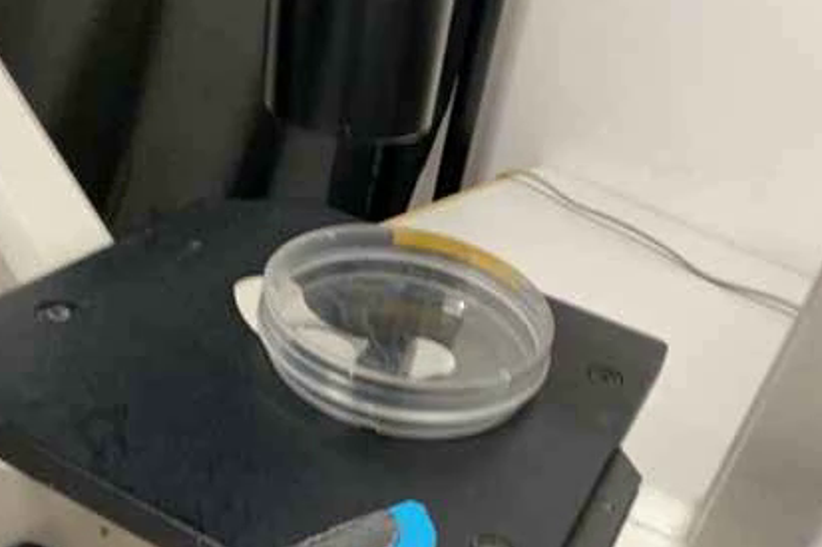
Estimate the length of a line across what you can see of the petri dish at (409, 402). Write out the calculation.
Actual span ~ 9.1 cm
Opposite edges: (256, 304), (549, 362)
Apparent span = sqrt((549 - 256)**2 + (362 - 304)**2) = 299 px
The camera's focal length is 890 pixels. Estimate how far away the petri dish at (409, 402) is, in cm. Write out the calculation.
Depth = focal length * actual span / apparent span = 890 * 9.1 / 299 = 27.1 cm
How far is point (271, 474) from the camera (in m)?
0.24
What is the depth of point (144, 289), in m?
0.30
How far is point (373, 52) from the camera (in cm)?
22.1
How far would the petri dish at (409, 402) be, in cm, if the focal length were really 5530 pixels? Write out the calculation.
Depth = focal length * actual span / apparent span = 5530 * 9.1 / 299 = 168.3 cm
